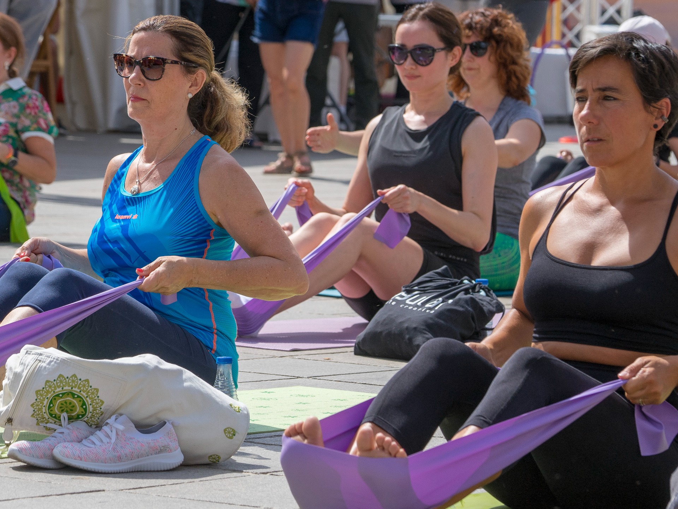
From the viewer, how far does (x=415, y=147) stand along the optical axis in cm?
1032

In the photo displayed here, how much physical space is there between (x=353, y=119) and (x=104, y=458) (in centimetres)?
2239

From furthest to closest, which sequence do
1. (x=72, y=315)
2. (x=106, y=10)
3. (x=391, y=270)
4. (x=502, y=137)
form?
(x=106, y=10) → (x=502, y=137) → (x=391, y=270) → (x=72, y=315)

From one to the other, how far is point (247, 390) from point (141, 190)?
130 centimetres

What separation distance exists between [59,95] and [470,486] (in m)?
24.4

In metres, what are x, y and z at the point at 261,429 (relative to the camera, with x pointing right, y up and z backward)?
(-0.22, -0.49, -6.81)

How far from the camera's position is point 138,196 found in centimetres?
679

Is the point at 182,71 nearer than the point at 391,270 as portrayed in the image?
Yes

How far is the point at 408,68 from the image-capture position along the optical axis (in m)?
10.3

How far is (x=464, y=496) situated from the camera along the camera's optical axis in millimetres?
4932

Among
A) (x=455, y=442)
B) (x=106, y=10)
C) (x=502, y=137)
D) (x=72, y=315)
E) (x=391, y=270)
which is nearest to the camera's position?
(x=455, y=442)

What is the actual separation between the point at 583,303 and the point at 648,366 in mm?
450

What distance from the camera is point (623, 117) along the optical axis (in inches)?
214

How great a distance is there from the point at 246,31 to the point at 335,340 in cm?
1474

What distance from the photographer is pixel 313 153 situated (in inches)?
1067

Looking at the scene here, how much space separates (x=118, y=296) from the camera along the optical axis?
619 cm

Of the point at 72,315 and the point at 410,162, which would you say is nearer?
the point at 72,315

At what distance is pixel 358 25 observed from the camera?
78.6 feet

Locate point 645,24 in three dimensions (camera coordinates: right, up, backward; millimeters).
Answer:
(1796, 1347, -14174)

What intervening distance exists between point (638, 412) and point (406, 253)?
517cm

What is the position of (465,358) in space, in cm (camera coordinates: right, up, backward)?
(27, -22, -516)

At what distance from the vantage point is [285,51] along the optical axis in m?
19.4

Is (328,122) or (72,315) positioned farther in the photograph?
(328,122)
